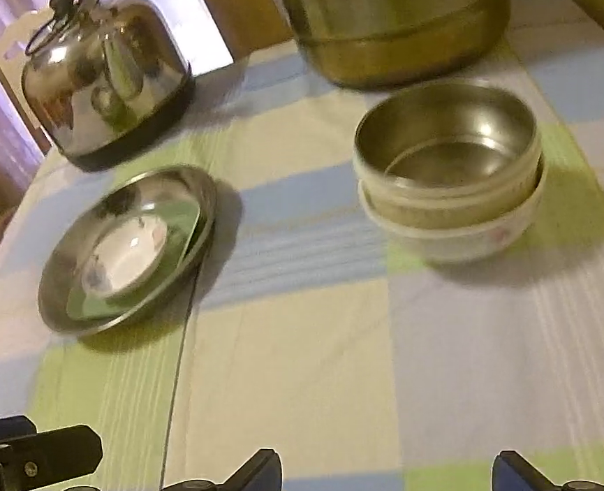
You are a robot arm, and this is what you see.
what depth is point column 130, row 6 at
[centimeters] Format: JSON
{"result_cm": 61.0}
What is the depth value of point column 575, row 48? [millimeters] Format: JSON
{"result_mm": 489}
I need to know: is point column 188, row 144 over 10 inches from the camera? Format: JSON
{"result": true}
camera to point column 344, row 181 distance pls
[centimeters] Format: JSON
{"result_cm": 45.9}
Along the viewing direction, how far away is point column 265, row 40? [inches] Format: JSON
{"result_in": 29.6}
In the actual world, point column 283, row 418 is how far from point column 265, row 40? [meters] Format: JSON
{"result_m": 0.608}
